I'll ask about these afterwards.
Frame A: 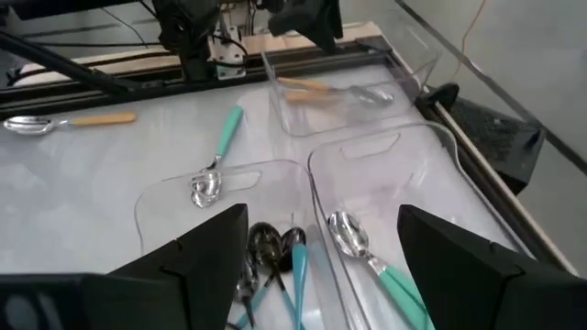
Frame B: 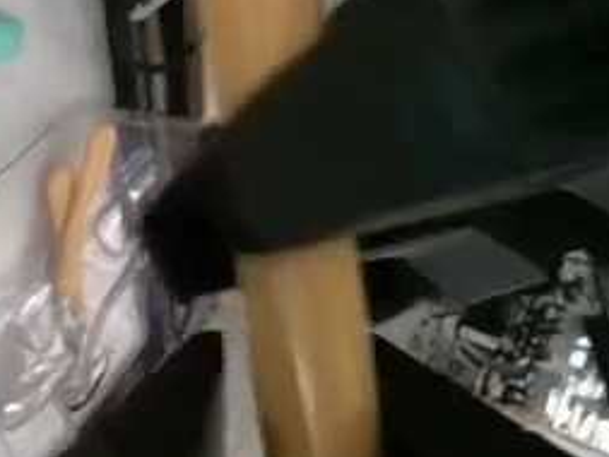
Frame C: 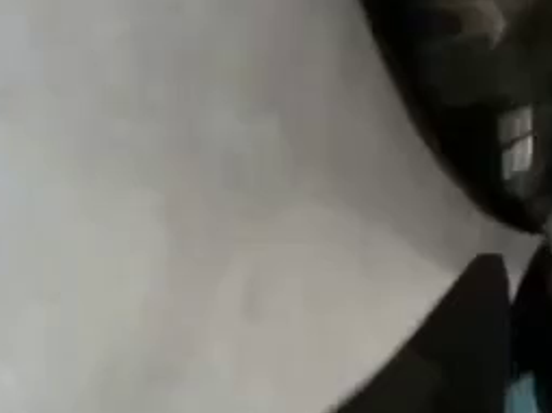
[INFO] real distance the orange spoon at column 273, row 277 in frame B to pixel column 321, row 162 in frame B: 1.5 cm
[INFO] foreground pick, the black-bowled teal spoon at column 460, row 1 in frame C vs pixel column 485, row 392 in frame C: pixel column 485, row 392 in frame C
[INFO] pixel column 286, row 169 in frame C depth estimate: 10.9 cm
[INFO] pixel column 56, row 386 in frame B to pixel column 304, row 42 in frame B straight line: 46.4 cm
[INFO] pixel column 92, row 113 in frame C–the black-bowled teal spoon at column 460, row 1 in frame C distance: 5.4 cm
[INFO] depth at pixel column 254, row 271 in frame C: 11.8 cm
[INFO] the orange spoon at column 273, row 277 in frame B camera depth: 9.3 cm
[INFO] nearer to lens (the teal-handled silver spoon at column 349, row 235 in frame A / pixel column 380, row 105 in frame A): the teal-handled silver spoon at column 349, row 235 in frame A
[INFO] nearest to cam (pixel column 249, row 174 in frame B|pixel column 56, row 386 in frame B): pixel column 249, row 174 in frame B
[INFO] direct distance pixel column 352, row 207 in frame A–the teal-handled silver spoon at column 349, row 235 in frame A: 5.6 cm
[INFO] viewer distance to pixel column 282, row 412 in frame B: 9.1 cm
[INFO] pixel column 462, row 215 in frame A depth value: 39.5 cm
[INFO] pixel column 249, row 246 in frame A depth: 34.3 cm
